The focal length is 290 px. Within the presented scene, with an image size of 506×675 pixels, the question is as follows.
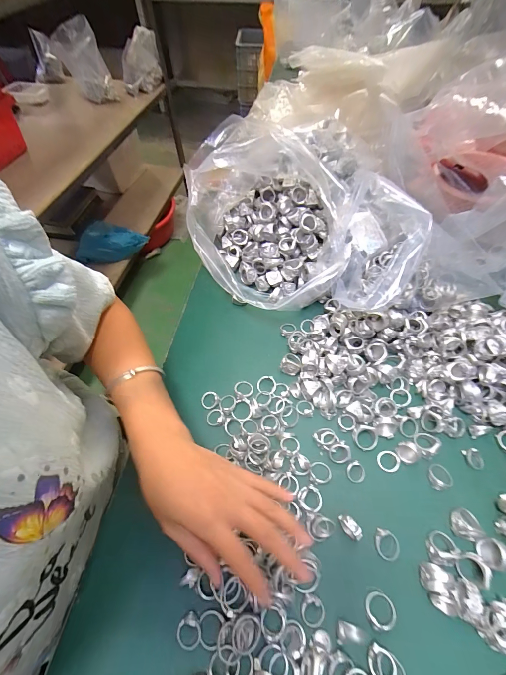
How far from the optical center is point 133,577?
27.7 centimetres

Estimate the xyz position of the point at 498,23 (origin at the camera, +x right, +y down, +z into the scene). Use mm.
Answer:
(597, -765, 716)

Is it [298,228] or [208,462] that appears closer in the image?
[208,462]

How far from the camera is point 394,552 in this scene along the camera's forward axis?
0.285m

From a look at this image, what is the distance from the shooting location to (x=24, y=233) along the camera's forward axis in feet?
0.664

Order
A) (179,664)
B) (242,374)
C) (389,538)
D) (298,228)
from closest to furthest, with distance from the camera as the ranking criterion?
(179,664) → (389,538) → (242,374) → (298,228)

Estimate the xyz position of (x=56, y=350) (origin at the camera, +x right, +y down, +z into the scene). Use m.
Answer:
(-0.184, 0.012, 0.276)

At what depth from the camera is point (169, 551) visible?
281mm

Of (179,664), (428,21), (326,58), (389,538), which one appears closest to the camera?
(179,664)

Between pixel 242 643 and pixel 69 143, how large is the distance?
1.652 m

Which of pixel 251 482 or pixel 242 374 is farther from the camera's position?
pixel 242 374

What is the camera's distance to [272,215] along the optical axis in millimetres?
451

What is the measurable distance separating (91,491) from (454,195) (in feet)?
2.057

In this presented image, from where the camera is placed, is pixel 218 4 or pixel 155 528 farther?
pixel 218 4

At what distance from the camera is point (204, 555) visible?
230 mm

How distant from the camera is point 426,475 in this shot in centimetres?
32.2

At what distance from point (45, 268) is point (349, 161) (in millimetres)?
454

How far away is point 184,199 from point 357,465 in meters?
1.806

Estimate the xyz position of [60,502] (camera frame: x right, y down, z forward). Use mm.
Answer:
(-125, 107, 192)

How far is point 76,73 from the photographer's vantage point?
3.929 ft

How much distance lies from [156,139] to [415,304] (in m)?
2.568

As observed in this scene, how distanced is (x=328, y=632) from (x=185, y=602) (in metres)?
0.127

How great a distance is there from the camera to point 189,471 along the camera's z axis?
24.1 cm
